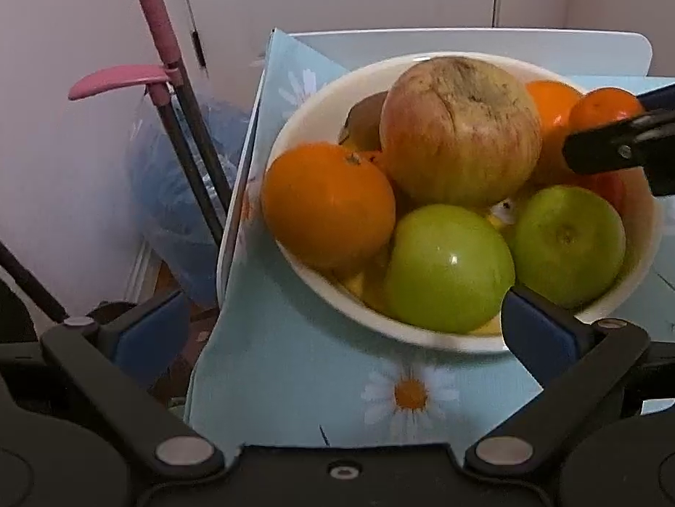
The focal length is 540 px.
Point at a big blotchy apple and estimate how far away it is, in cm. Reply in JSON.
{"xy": [459, 130], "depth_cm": 20.8}
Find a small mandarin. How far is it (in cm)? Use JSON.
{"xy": [605, 106], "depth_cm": 20.6}
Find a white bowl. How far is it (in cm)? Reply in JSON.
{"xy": [639, 242], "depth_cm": 22.3}
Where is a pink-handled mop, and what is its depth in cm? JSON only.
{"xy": [161, 25], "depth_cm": 44.7}
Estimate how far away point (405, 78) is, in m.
0.23
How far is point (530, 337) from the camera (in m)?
0.12
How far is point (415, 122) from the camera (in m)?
0.21
